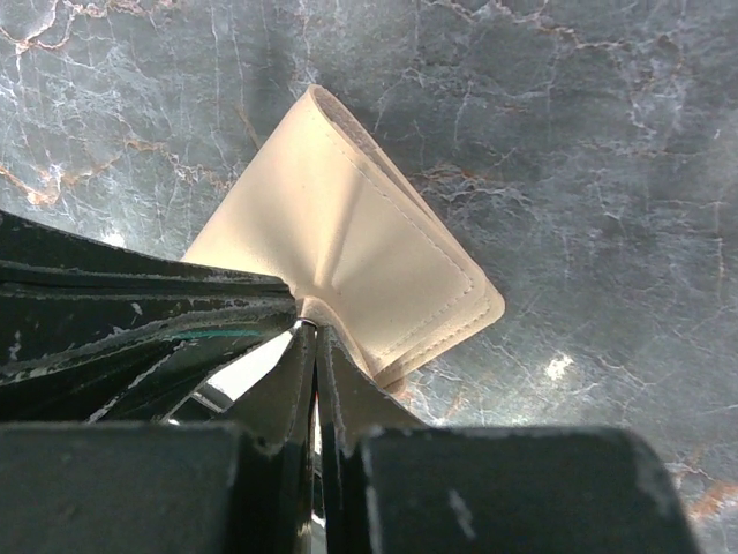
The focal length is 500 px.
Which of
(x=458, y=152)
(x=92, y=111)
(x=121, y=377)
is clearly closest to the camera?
(x=121, y=377)

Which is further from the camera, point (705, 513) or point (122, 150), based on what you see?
point (122, 150)

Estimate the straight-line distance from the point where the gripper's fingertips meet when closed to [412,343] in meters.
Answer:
0.028

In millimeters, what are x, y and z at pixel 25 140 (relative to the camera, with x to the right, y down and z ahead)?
(-152, -61, 206)

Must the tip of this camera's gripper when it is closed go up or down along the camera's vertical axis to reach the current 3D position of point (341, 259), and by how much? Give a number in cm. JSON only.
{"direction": "up", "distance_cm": 2.3}

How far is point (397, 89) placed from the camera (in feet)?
0.436

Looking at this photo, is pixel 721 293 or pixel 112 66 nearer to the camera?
pixel 721 293

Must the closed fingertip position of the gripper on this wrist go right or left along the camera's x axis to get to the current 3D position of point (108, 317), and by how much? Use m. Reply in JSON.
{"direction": "left", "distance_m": 0.035}

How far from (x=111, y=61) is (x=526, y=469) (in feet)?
0.633

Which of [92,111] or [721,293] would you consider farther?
[92,111]

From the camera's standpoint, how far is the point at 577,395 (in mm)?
143

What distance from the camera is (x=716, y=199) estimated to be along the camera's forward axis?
4.48 inches

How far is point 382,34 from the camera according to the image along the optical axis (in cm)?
12.9

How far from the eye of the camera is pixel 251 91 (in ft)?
0.494

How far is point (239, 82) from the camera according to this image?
0.151 meters

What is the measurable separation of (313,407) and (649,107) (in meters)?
0.095

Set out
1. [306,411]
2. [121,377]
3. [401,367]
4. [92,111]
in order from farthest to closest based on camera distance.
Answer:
1. [92,111]
2. [401,367]
3. [121,377]
4. [306,411]

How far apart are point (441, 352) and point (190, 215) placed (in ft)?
0.337

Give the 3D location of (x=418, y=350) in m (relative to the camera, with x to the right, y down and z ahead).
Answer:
(0.014, 0.022, 0.152)

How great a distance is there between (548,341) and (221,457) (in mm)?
123

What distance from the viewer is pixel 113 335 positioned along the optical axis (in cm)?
9.0

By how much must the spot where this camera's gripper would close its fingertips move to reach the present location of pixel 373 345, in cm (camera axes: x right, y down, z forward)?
(1.6, 0.3, 0.4)

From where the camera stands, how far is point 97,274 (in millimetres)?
96

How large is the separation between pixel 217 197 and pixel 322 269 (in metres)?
0.055

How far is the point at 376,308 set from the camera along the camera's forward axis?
0.147 meters

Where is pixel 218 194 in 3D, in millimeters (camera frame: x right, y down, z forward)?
(-53, -29, 171)

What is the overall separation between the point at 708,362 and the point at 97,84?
21.0 centimetres
